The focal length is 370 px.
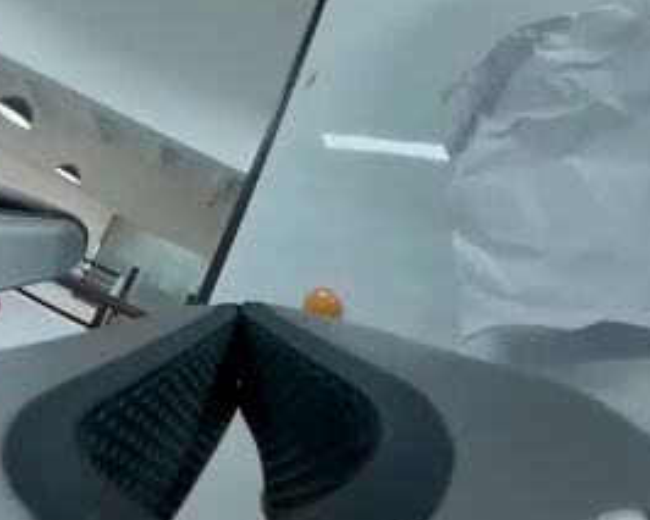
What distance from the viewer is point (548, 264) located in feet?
0.63

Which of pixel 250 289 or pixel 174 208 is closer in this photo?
pixel 250 289

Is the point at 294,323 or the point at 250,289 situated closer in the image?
the point at 294,323

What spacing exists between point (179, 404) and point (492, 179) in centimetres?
20.5

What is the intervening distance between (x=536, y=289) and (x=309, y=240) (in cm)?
18.4

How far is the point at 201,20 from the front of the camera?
2550 millimetres

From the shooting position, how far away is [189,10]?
8.157 ft

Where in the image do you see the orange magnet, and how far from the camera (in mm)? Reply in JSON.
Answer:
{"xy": [321, 301], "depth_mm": 284}

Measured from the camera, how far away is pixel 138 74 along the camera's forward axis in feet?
7.87

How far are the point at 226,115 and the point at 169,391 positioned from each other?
3053mm

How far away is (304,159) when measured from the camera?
14.52 inches

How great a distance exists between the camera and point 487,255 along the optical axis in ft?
0.69

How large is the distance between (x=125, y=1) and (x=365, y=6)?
10.024 feet

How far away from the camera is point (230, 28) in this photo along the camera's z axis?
267.5cm

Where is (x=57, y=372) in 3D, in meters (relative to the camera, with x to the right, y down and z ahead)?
(-0.050, 0.026, 0.065)

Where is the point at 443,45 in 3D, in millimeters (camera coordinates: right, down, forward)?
(116, -184, 295)

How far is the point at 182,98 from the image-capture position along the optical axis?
2.60m

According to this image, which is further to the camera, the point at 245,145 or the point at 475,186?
the point at 245,145
